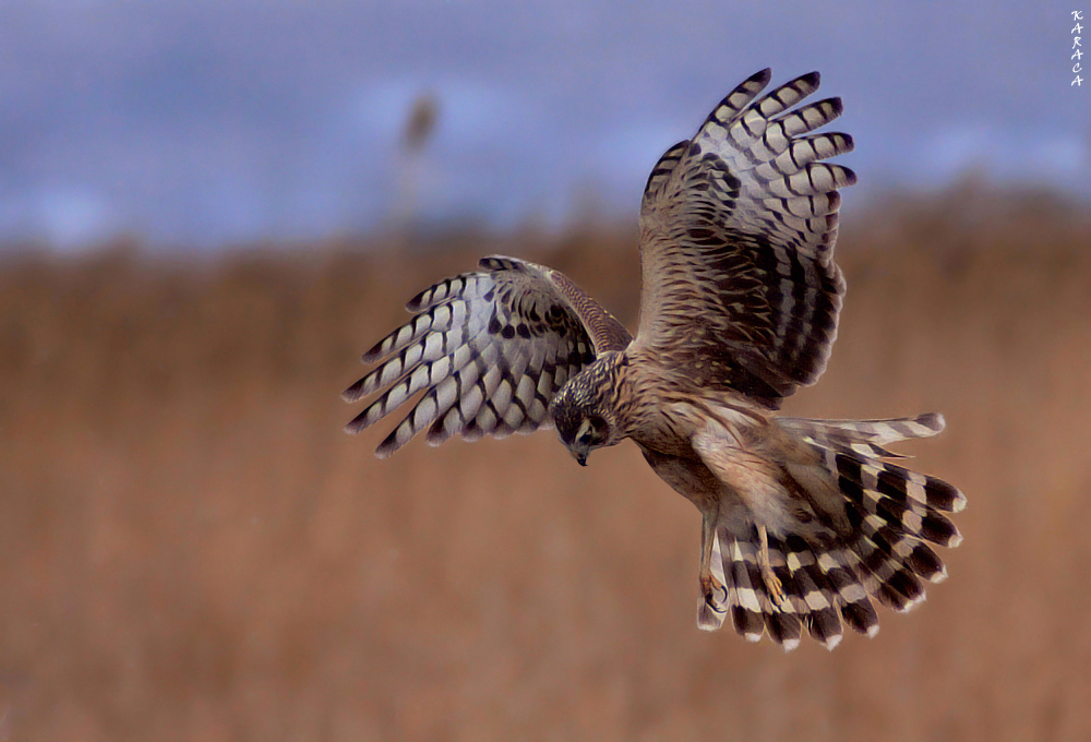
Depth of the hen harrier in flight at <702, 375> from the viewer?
127.9 cm
